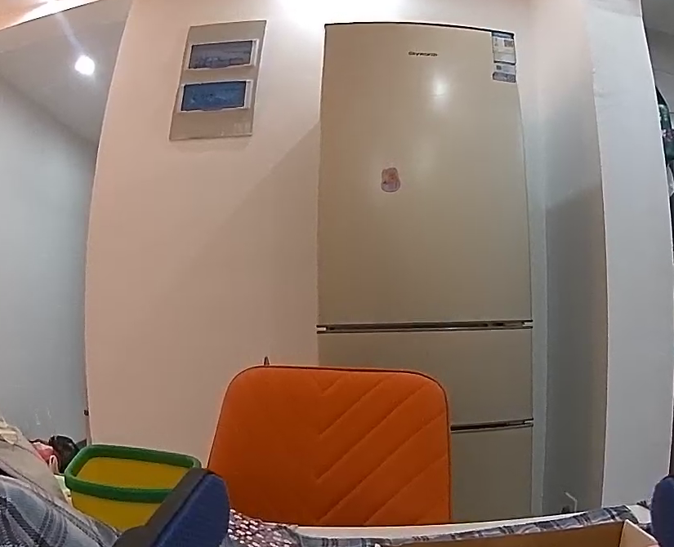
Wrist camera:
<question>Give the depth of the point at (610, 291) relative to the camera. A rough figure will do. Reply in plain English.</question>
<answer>The point at (610, 291) has a depth from the camera of 124 centimetres.</answer>
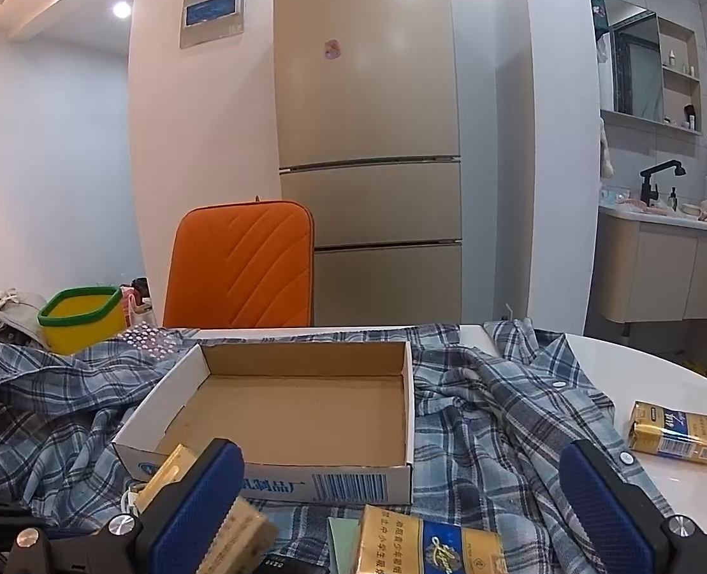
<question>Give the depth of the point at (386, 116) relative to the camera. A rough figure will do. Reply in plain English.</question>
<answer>The point at (386, 116) has a depth from the camera of 104 centimetres.</answer>
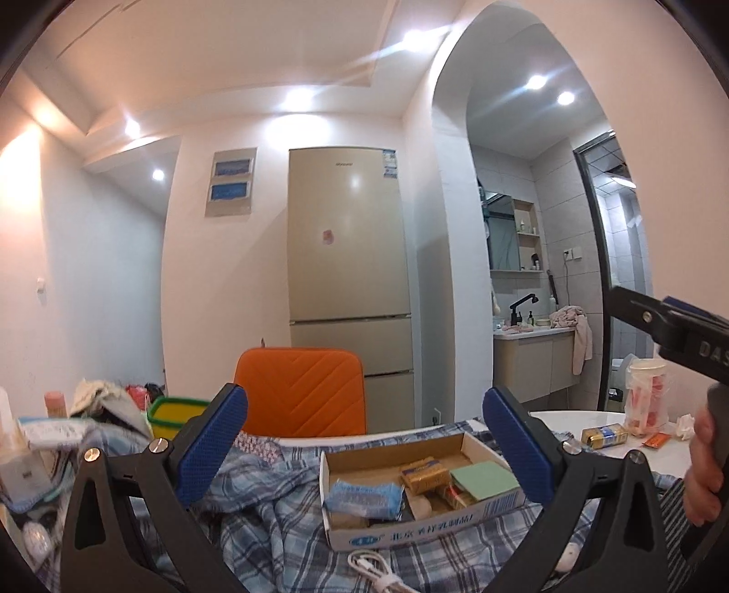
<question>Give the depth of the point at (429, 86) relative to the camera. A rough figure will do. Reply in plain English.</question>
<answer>The point at (429, 86) has a depth from the camera of 130 centimetres.</answer>
